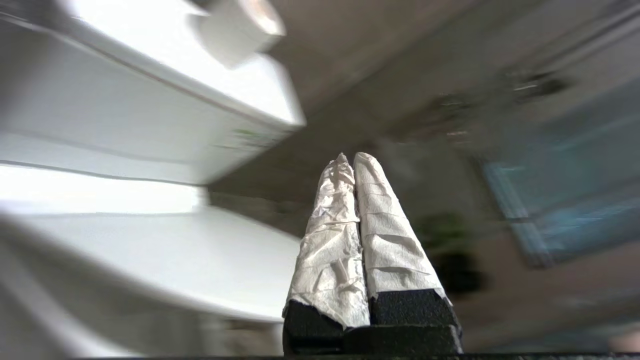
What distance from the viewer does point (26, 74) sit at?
365 mm

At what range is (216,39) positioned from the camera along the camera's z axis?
470 mm

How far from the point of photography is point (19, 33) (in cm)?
33.0

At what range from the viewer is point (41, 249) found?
457 mm

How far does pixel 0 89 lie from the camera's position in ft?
1.23

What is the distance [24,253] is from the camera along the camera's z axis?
1.482ft

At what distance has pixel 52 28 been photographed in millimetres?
328

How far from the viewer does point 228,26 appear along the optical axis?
0.46 m

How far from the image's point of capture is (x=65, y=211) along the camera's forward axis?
51.2 centimetres
